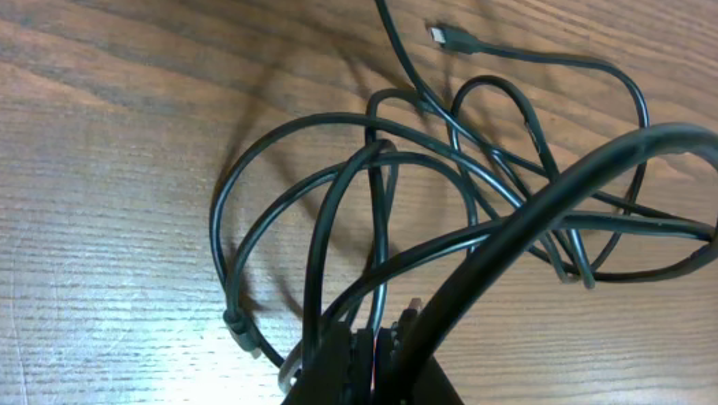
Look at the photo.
**Roughly how far is the spot at [291, 134] from the spot at [10, 374] in the actual scene in meters?**
~0.153 metres.

**Roughly how far is the spot at [471, 103] from the spot at [241, 121] in the actual scene in meters?**
~0.125 metres.

**Roughly how far is the spot at [568, 352] from the spot at [141, 116] in the actual scene in meters?**
~0.293 metres.

**Which one is more distant from the lens: the spot at [568, 352] or the spot at [141, 116]?**
The spot at [568, 352].

**Range to the spot at [696, 67] in meters?**
~0.309 metres.

**How far away does the spot at [241, 121] sit from the point where this was shot in meters?**
~0.205 metres.

**depth check: the spot at [471, 103] beyond the spot at [10, 374]? (yes/no)**
Yes.

